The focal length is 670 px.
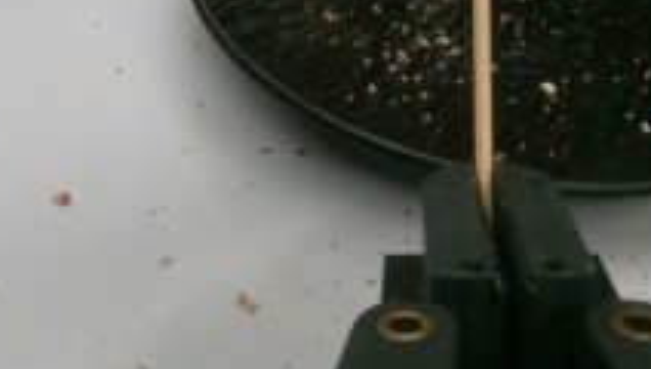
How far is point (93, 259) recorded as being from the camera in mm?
159

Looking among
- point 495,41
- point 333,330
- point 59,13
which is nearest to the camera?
point 333,330

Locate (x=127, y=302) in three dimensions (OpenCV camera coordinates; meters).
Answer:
(-0.042, 0.026, 0.152)

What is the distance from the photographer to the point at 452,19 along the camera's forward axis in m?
0.20

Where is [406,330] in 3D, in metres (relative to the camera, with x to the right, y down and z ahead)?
(0.009, 0.016, 0.074)

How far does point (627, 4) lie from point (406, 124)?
10.7cm

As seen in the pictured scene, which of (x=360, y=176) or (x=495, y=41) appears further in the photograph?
(x=495, y=41)

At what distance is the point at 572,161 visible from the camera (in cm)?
15.1

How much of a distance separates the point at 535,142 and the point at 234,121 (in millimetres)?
81

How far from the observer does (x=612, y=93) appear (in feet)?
0.59

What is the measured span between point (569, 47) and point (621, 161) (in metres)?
0.06

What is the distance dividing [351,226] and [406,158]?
26 millimetres

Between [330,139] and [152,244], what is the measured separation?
5.3cm

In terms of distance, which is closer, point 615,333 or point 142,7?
point 615,333

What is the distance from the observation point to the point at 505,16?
20.5 cm

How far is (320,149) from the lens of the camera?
0.18 m

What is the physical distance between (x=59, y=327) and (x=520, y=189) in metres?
0.10

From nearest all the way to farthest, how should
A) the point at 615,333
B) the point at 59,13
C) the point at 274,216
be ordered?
the point at 615,333 < the point at 274,216 < the point at 59,13

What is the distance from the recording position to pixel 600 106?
6.90 inches

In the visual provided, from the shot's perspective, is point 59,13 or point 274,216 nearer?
point 274,216

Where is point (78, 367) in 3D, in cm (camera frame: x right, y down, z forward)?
(-4.9, 3.7, 14.3)

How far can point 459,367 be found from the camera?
0.215ft

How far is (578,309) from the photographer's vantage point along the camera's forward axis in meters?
0.07
